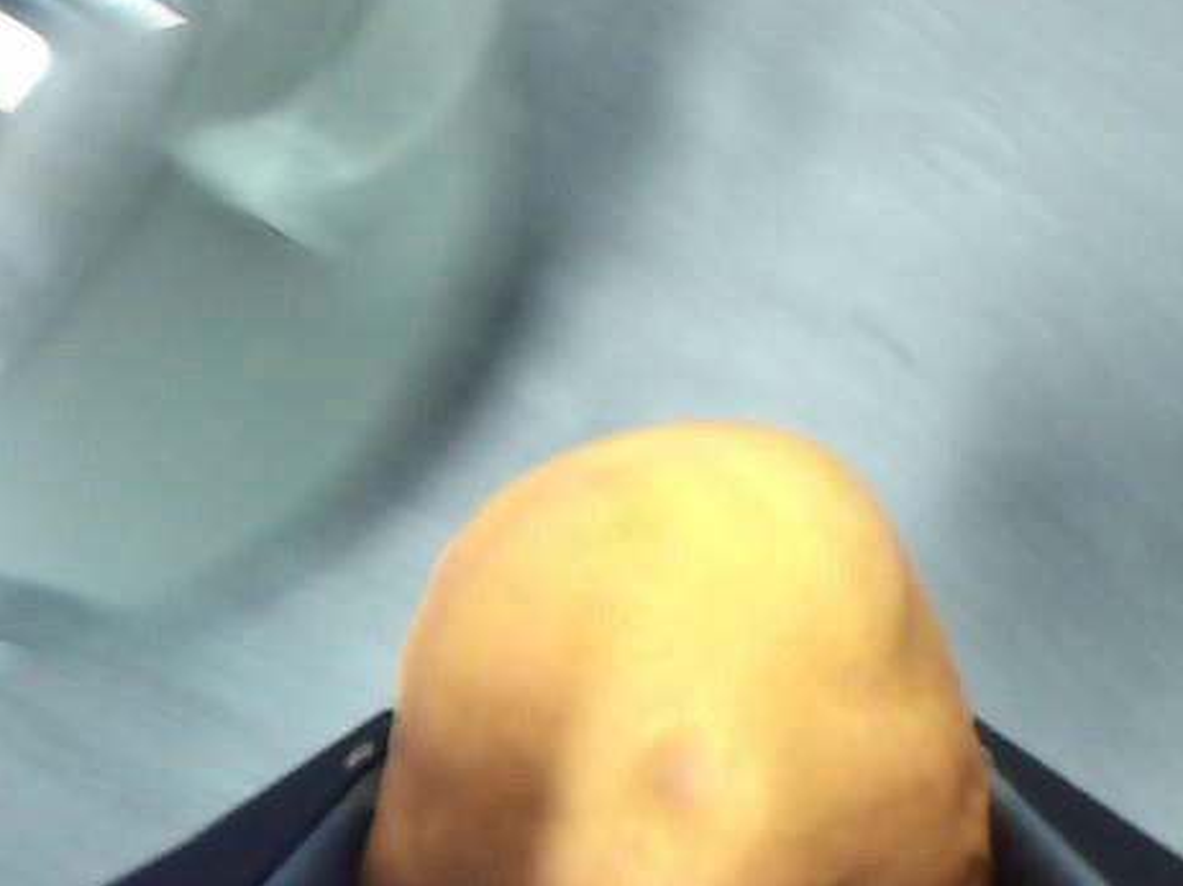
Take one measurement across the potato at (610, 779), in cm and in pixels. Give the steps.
Physical size: about 5.5 cm
Edge pixels: (382, 779), (987, 779)
Size in pixels = 987 - 382 = 605 px
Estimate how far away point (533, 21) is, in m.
0.33
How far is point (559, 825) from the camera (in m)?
0.09
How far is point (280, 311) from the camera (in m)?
0.23
